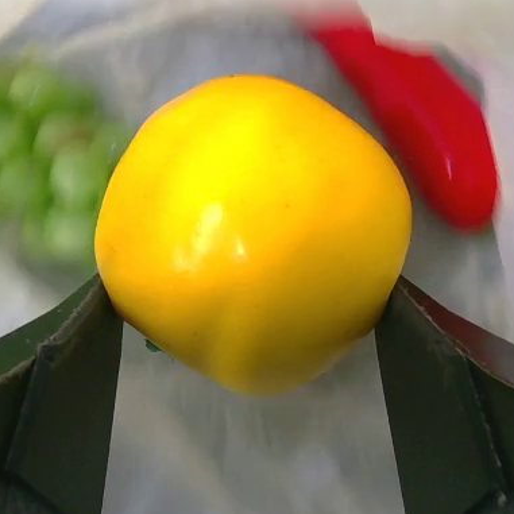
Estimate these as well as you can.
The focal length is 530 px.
the yellow-orange round fruit span across	0.070 m
